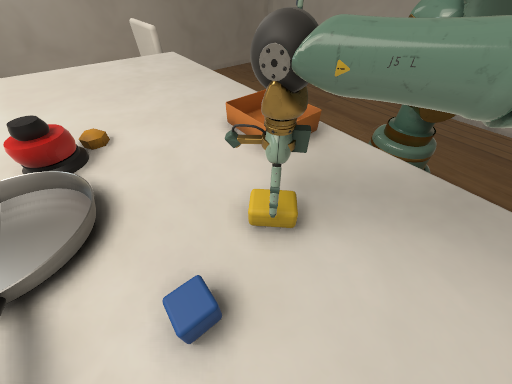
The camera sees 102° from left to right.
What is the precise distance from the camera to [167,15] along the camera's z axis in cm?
260.3

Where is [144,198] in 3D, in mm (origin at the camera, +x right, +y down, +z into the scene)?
(-200, 12, 374)

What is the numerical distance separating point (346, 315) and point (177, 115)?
24.09 inches

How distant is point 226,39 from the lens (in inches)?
125.98

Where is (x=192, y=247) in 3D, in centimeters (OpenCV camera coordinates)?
(-9.3, 8.2, 30.6)

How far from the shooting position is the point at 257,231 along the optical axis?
0.33 m

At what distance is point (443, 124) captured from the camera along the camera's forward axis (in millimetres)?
2087

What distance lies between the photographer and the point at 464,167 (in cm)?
160.9

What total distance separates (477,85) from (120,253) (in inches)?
16.07

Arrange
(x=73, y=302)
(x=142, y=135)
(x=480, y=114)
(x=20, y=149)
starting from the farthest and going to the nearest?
(x=142, y=135), (x=20, y=149), (x=73, y=302), (x=480, y=114)

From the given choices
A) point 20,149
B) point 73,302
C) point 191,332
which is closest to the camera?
point 191,332

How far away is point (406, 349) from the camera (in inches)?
8.71

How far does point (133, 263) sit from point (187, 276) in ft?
0.27

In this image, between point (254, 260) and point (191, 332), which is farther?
point (254, 260)

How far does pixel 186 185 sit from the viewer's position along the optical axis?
0.40m

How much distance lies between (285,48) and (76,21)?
3228 mm

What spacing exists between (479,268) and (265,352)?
30.8 centimetres

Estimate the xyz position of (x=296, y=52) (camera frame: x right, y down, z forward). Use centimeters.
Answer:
(3.2, -11.1, 16.5)

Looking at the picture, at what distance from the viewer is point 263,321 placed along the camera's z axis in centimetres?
23.9

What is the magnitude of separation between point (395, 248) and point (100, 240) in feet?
1.44

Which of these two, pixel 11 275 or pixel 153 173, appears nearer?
pixel 11 275

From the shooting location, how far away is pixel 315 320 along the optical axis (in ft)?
0.79

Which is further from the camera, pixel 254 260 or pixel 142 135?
pixel 142 135
